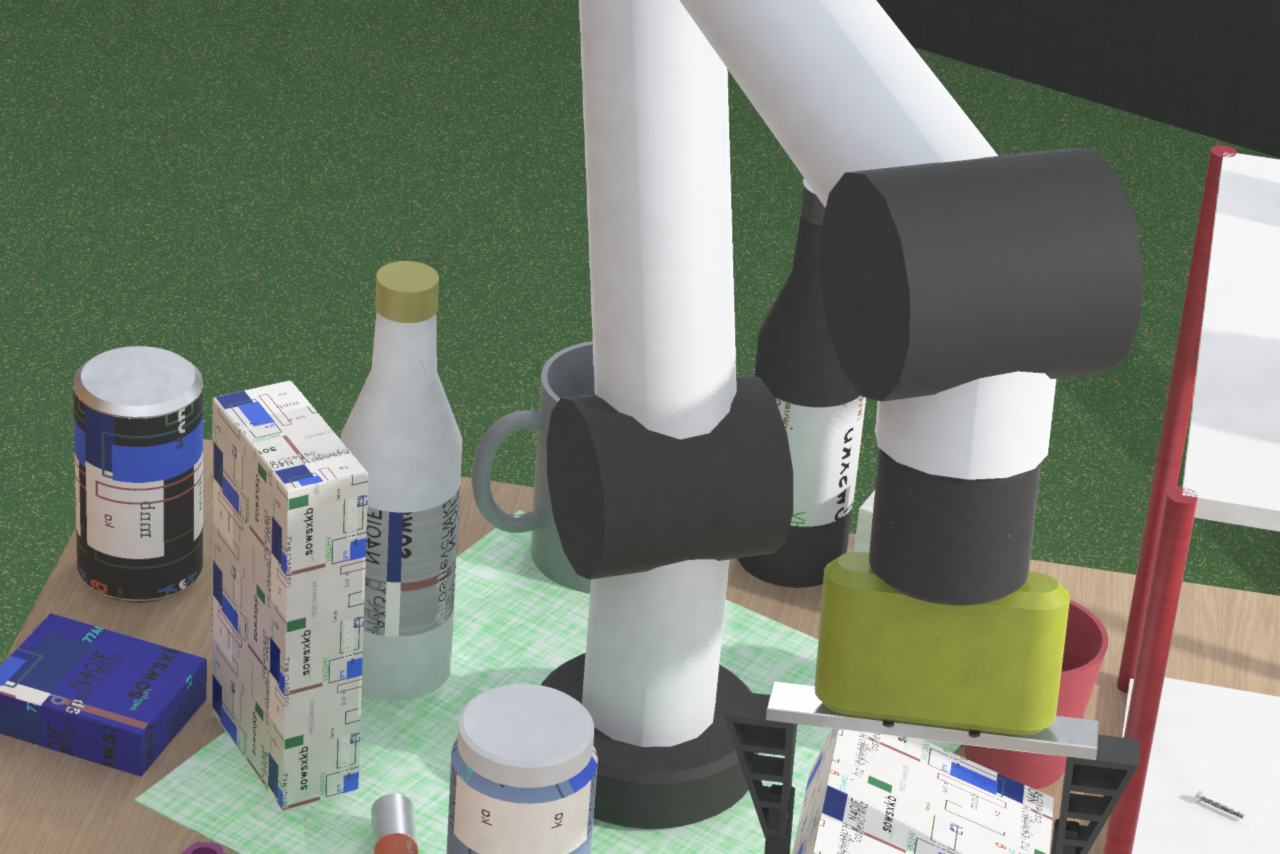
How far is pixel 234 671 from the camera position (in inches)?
67.30

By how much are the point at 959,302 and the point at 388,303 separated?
1.537 ft

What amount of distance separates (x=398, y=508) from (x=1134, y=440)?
2124mm

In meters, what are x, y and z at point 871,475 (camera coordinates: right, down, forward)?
(0.241, 0.051, 3.640)

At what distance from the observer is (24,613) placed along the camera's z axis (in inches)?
131.26

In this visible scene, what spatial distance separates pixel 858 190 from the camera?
128.9 cm

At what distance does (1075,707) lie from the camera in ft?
5.64

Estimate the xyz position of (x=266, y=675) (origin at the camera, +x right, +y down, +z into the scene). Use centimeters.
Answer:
(-17.8, 11.9, 166.9)

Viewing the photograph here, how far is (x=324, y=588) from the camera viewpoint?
163.1 centimetres

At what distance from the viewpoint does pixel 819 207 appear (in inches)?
69.96

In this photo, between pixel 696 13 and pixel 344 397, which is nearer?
pixel 696 13

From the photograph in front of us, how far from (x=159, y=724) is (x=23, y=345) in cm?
208.7

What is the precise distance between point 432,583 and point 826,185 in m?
0.46

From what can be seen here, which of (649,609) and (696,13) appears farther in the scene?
(649,609)

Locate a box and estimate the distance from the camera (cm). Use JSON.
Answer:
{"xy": [288, 593], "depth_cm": 162.2}

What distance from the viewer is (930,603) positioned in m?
1.35

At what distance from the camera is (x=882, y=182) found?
1.28m
